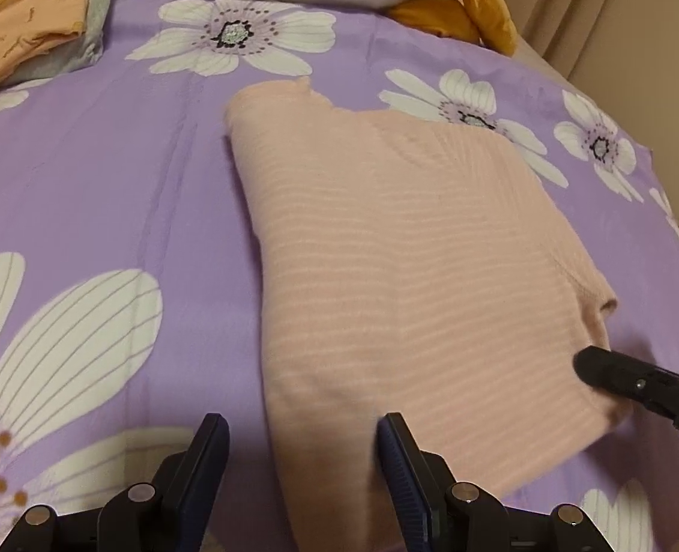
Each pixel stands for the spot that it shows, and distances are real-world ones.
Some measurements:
1. How far is the spot at pixel <361, 68> from the spot at pixel <96, 361>? No need to be exact. Answer in a sentence.
Between the spot at pixel <361, 68> and the spot at pixel <96, 361>, the distance is 17 in.
2. I'm wondering how far the spot at pixel <494, 518> is from the spot at pixel <248, 186>. No need to be exact. Answer in a sentence.
The direct distance between the spot at pixel <248, 186> and the spot at pixel <494, 518> works out to 6 in.
3. 10 in — is the spot at pixel <549, 125> closer than that to the camera?
no
4. What distance is the spot at pixel <96, 361> from the camera at? No need to be exact. Answer in a sentence.
In this image, the depth of the spot at pixel <96, 361> is roughly 5 in.
5. depth from camera for the spot at pixel <361, 68>
No need to be exact. Answer in a sentence.
The distance between the lens and the spot at pixel <361, 68> is 16 in.
6. How much distance lies between the spot at pixel <549, 125> and the spot at pixel <611, 384>, point to point? No need to be exact. Answer in a sentence.
From the spot at pixel <549, 125> to the spot at pixel <611, 384> it is 19 in.
